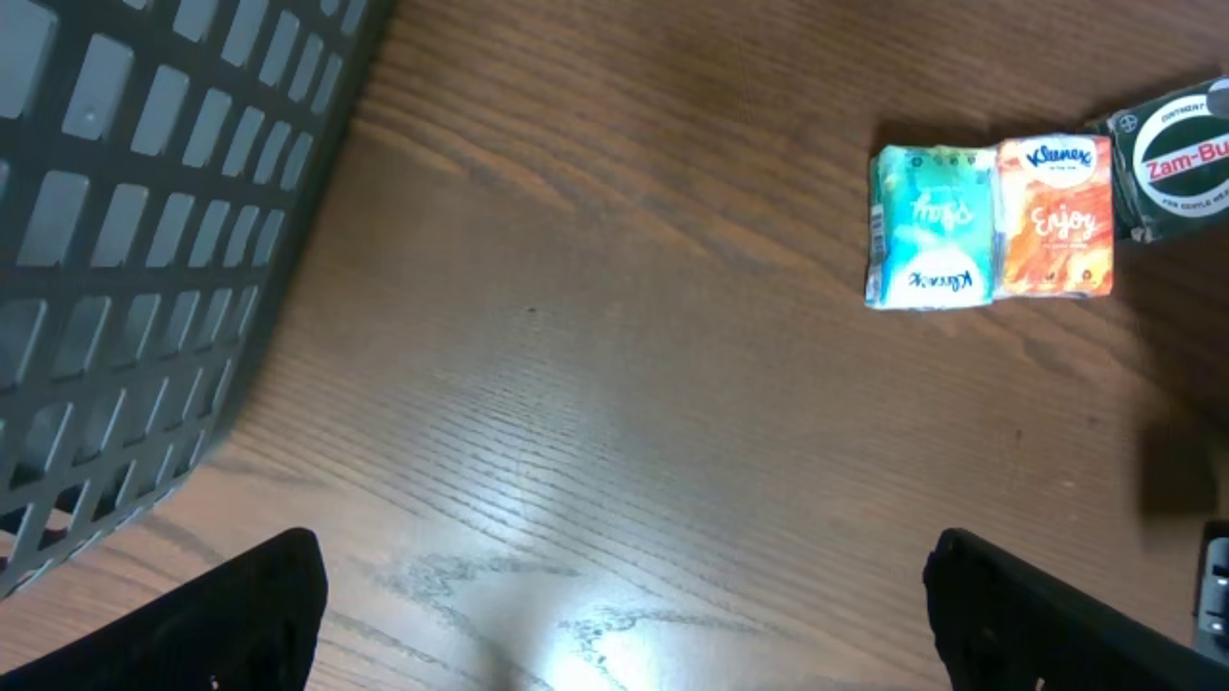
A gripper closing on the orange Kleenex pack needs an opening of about 5.1 cm.
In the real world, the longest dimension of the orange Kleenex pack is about 7.3 cm.
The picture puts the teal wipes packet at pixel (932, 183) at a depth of 28.2 cm.
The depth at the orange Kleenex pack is 28.0 cm.
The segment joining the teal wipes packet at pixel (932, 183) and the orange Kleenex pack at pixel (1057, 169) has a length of 5.7 cm.
